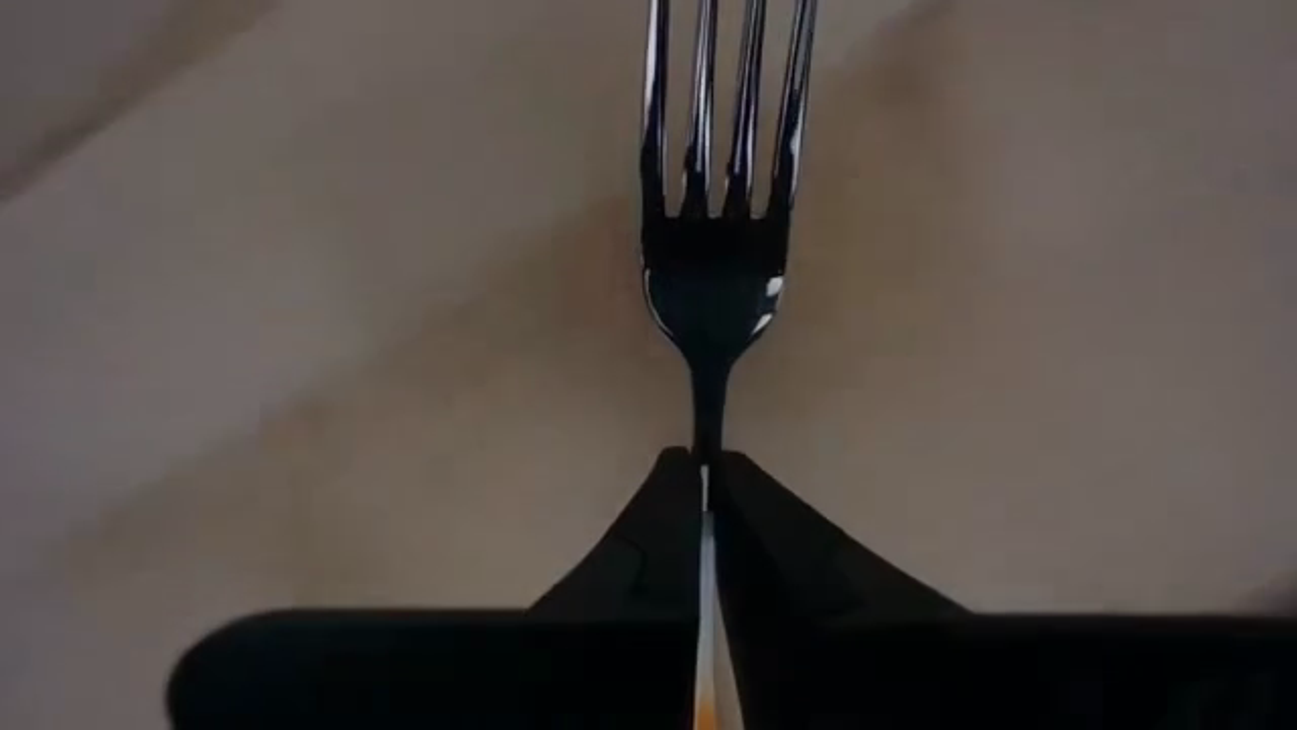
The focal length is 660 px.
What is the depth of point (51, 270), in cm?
10.4
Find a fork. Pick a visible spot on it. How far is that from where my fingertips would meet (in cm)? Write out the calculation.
Where the fingertips would meet: pixel (713, 486), depth ≈ 11.0 cm
Fork: pixel (714, 256), depth ≈ 9.8 cm
Forward = object depth - fingertip depth = 9.8 - 11.0 = -1.2 cm
Right of the fingertips ≈ -0.1 cm
Down from the fingertips ≈ -3.6 cm
Total distance = √(forward² + right² + down²) = √((-1.2)² + (-0.1)² + (-3.6)²) = 3.8 cm
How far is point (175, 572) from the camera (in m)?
0.13
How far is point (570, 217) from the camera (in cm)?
10.4
